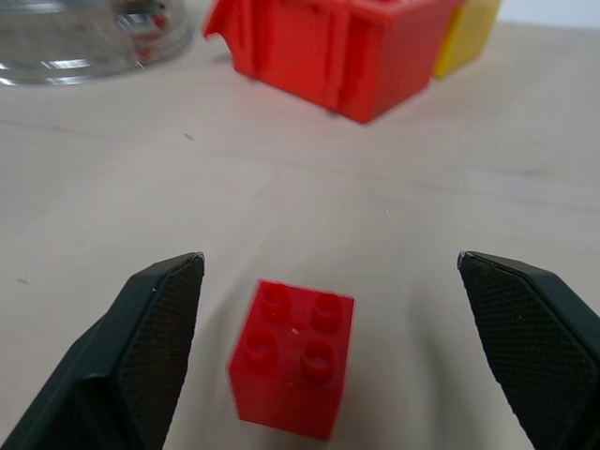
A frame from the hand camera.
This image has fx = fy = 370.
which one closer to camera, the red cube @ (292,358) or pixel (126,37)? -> The red cube @ (292,358).
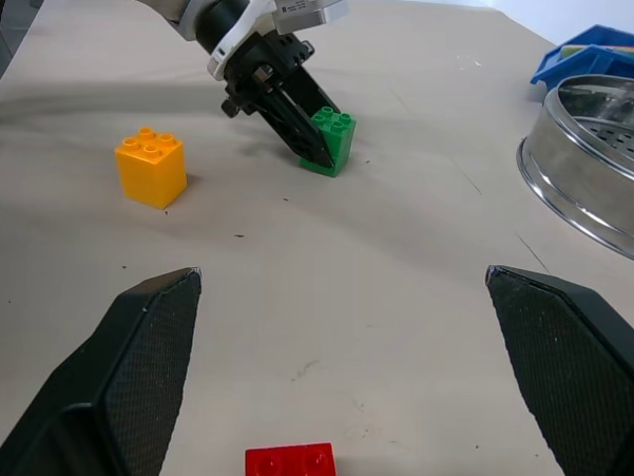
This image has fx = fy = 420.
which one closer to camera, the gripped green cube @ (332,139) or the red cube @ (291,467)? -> The red cube.
